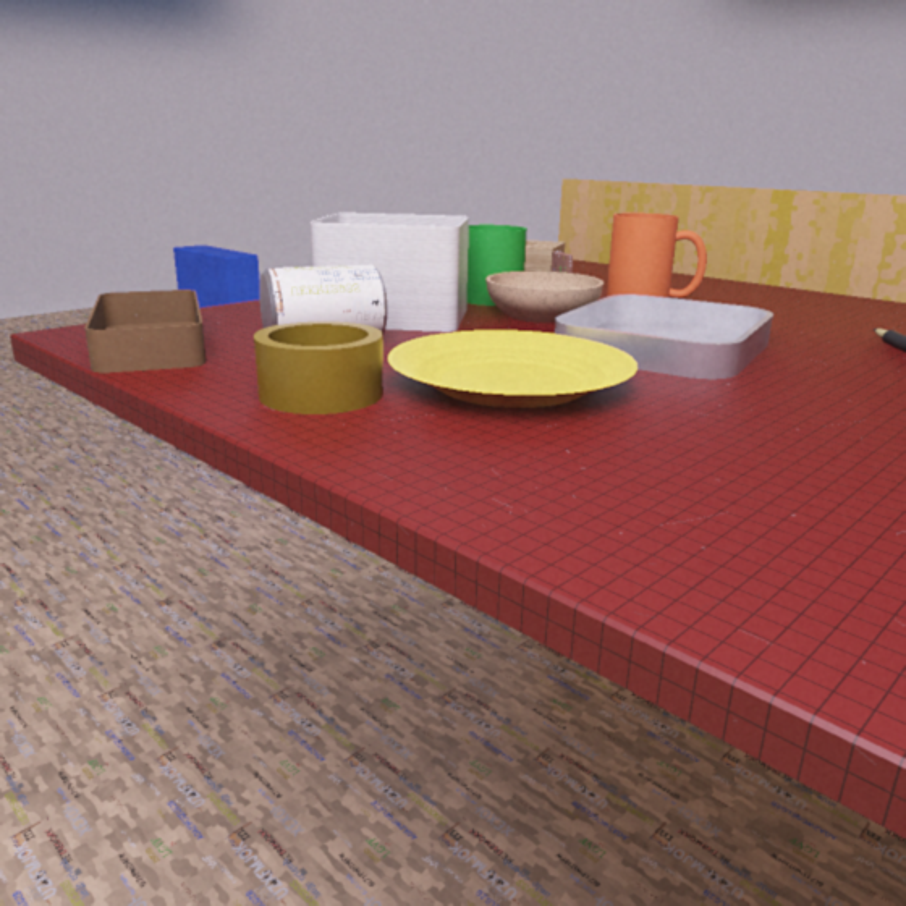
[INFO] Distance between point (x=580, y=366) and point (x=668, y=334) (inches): 7.3 inches
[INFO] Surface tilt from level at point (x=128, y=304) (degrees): 90°
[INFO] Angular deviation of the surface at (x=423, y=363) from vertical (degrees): 63°
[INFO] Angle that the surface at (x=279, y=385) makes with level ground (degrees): 90°
